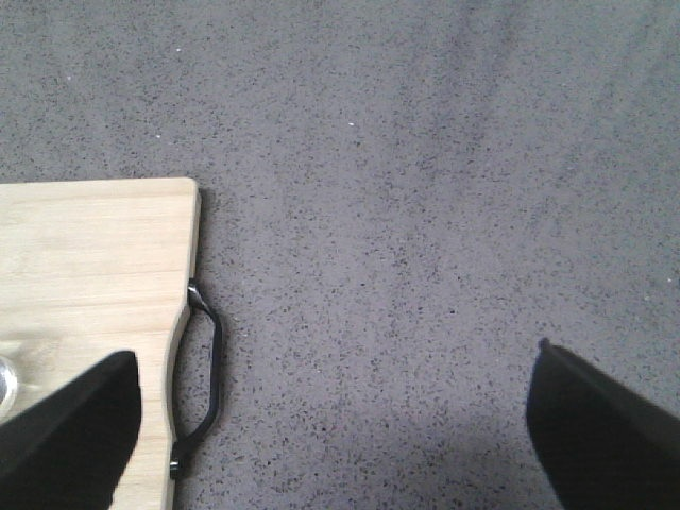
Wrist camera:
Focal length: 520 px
In the camera on the hand, the black handle is how much up or down from the gripper center line? Answer in inches. A rough figure will do. Answer: 5 in down
If the end effector travels 4 in straight along where it's pointed, does it stop short of the wooden cutting board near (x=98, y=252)? Answer: yep
Tell me whether the wooden cutting board sits left of the fingers. Answer: yep
Do I correct left or right to get aligned with the black handle? Answer: left
How much does the wrist need to advance for the fingertips to be even with the black handle? Answer in inches. A rough figure will do. Answer: 5 in
